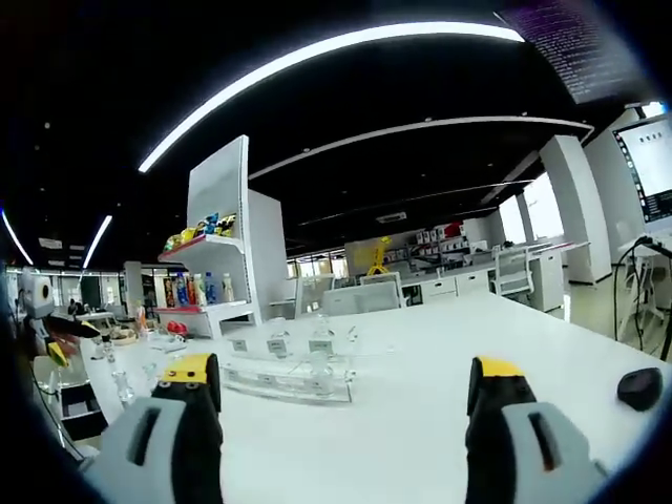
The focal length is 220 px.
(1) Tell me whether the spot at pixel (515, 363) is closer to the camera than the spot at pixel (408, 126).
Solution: Yes.
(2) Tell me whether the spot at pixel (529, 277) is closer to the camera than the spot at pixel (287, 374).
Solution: No.
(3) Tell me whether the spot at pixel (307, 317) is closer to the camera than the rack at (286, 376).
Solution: No.
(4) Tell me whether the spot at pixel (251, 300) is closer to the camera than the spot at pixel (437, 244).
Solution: Yes.
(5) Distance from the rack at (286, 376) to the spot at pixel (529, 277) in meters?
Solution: I get 2.69m.
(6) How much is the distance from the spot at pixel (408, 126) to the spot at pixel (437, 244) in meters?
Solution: I'd say 3.92m.
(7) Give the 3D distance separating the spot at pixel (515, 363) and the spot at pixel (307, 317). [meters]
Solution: Roughly 1.61m in a straight line.
